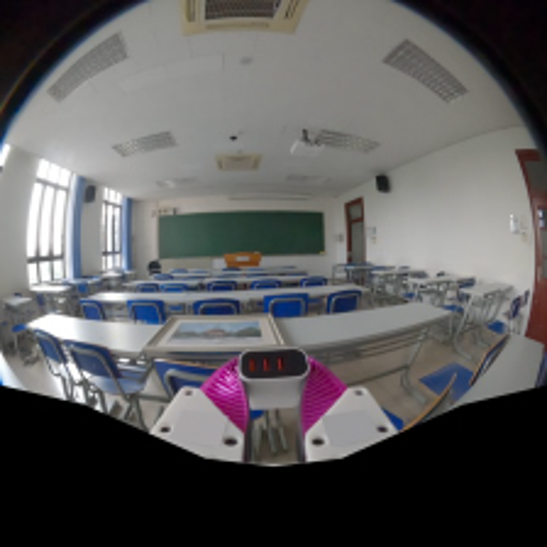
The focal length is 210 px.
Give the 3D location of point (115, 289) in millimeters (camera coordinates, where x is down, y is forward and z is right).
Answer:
(391, 4000, -3718)

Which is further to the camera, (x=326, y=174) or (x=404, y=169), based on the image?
(x=326, y=174)

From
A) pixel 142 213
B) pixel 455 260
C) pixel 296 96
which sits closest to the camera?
pixel 296 96

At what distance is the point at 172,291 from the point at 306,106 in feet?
9.593

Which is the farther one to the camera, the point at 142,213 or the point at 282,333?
the point at 142,213

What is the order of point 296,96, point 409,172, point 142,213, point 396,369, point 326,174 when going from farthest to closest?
point 142,213
point 326,174
point 409,172
point 296,96
point 396,369

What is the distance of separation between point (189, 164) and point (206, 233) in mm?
2739

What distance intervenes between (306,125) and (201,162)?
2322 millimetres

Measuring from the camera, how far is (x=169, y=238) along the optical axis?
20.146 ft

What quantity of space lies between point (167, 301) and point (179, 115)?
2.429 meters

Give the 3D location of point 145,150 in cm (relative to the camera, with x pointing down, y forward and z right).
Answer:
(-217.0, 278.1, -227.6)

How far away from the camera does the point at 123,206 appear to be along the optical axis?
518.3cm

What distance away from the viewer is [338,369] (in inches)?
74.07

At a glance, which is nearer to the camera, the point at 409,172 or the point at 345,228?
the point at 409,172

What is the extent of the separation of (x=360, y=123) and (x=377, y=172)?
232.1 centimetres

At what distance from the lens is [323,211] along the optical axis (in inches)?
279.59

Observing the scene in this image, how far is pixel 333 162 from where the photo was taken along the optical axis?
402.8 centimetres

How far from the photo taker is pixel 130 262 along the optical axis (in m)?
5.647

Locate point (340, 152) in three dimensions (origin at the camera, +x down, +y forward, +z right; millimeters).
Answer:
(-2333, 3536, 1296)

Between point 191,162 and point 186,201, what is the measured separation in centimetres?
271.1

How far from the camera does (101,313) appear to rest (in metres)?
1.393

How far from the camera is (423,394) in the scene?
119.1 centimetres

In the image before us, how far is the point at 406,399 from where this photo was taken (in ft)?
4.063
